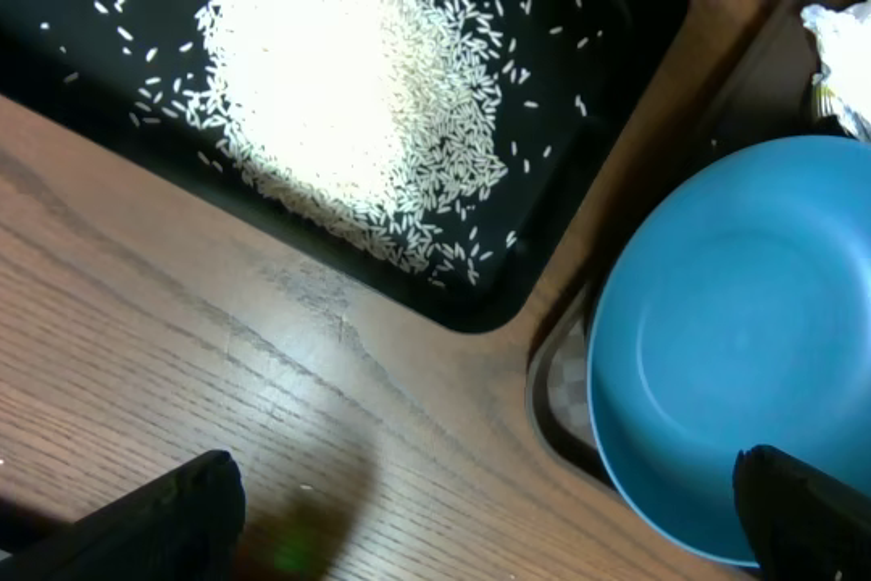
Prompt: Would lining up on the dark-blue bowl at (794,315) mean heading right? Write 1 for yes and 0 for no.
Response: 1

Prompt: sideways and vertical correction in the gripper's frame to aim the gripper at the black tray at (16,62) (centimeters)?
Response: 20.0cm to the left, 6.3cm up

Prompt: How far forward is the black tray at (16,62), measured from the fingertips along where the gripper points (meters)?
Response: about 0.171m

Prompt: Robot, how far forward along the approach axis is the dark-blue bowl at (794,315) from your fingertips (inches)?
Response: about 7.1in

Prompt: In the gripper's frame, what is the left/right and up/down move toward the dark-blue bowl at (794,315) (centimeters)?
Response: 16.9cm to the right, 6.4cm down

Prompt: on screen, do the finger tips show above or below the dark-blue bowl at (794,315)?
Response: below

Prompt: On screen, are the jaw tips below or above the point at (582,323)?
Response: below

